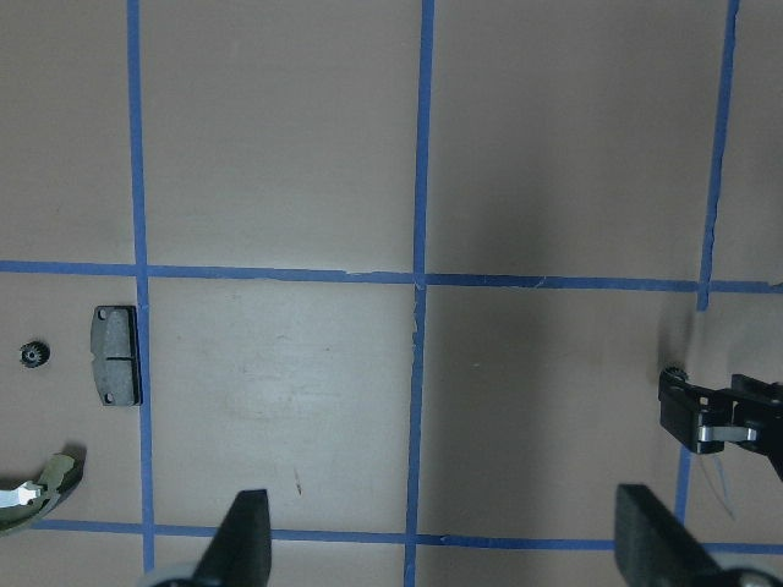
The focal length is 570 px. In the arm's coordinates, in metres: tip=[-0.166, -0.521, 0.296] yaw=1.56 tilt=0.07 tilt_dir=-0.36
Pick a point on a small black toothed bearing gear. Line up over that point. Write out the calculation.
Small black toothed bearing gear: at (33, 354)
Where the gripper would land: (419, 303)
Error right in the image ~ -0.317 m
Error up in the image ~ -0.040 m
Image right, in the arm's axes = (cos(yaw), sin(yaw)) = (cos(1.56), sin(1.56)) = (0.011, 1.000)
Image up, in the arm's axes = (-sin(yaw), cos(yaw)) = (-1.000, 0.011)
Move = error right * image right + error up * image up = -0.317 * (0.011, 1.000) + (-0.040) * (-1.000, 0.011) = (0.037, -0.317) m
Goal = tip + move = (-0.166, -0.521) + (0.037, -0.317) = (-0.129, -0.838) m
Distance to move = sqrt(0.037**2 + (-0.317)**2) = 0.319 m
Lined up before the move (within 0.02 m)? 0.319 >= 0.02, so no
